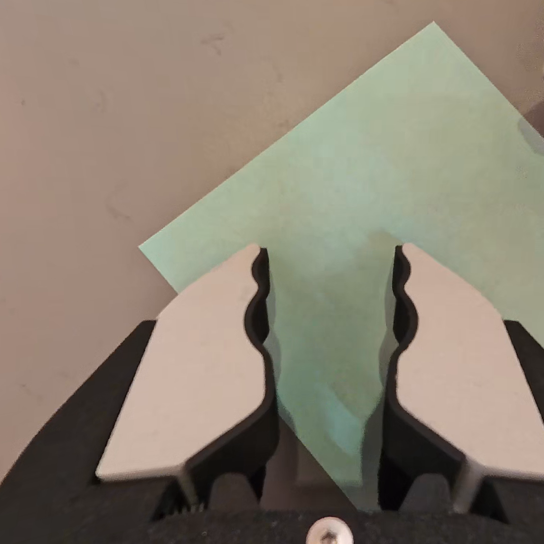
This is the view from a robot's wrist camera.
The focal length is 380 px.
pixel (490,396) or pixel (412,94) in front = Pixel (490,396)
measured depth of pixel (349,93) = 15 cm
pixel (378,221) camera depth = 15 cm
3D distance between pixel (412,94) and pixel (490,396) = 13 cm
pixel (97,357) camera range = 15 cm
